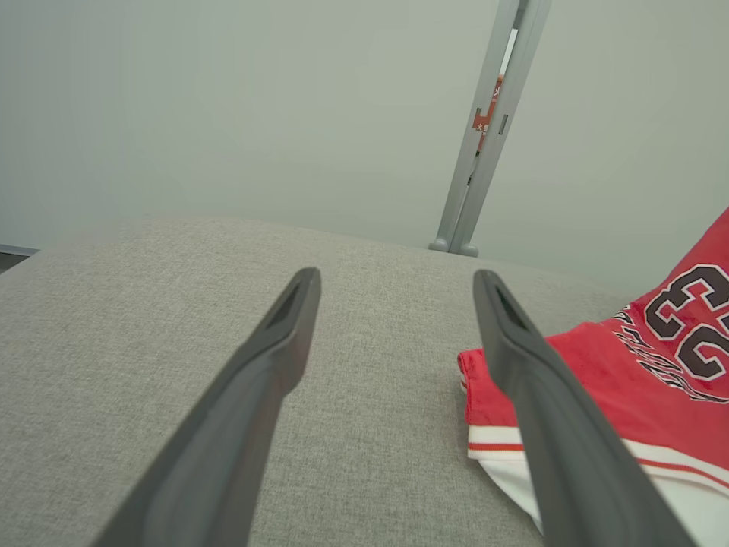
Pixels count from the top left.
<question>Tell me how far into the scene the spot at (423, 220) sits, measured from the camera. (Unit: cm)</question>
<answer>75 cm</answer>
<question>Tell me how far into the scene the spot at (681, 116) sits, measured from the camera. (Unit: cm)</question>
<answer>61 cm</answer>
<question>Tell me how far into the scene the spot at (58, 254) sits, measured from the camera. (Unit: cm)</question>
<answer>34 cm</answer>
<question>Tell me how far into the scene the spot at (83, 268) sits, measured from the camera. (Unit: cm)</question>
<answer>32 cm</answer>
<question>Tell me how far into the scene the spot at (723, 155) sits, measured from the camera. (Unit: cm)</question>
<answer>63 cm</answer>
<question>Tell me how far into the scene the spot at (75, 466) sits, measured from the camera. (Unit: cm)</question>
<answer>18 cm</answer>
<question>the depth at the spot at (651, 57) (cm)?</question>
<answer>56 cm</answer>
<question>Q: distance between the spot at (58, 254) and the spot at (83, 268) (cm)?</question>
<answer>5 cm</answer>
